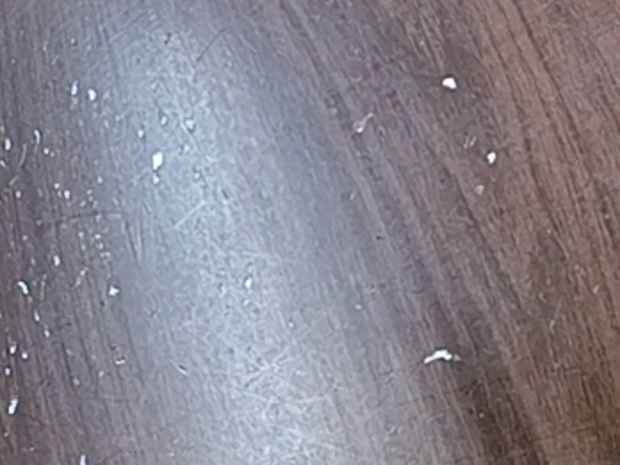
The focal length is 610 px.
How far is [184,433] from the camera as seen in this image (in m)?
0.17

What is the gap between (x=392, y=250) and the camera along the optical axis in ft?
0.49

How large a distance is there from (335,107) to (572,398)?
0.10 metres

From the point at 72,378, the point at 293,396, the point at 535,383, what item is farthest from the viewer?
the point at 72,378

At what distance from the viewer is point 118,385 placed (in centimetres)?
18.3

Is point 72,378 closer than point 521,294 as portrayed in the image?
No

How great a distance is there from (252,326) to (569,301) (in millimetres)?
84

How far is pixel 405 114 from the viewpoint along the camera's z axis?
151 millimetres

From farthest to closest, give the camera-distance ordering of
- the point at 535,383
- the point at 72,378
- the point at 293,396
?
the point at 72,378 → the point at 293,396 → the point at 535,383

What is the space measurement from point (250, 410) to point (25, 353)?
9.6 cm

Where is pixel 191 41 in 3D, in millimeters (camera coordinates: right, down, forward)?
(-37, -60, 180)

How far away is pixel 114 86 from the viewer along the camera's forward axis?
0.630 ft

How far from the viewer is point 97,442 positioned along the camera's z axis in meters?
0.19

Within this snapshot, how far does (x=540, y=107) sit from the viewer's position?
137 mm

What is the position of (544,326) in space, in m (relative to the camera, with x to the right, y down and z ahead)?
(0.055, 0.023, 0.134)

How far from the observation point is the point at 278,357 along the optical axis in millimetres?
161

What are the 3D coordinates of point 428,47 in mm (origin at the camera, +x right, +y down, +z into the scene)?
(31, -47, 149)

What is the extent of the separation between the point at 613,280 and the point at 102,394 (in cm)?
15.5

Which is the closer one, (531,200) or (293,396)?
(531,200)

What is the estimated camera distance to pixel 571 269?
13.2 cm

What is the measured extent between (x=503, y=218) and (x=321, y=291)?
1.97 inches

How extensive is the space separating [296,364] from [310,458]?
0.086 feet

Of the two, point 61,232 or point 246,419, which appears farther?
point 61,232
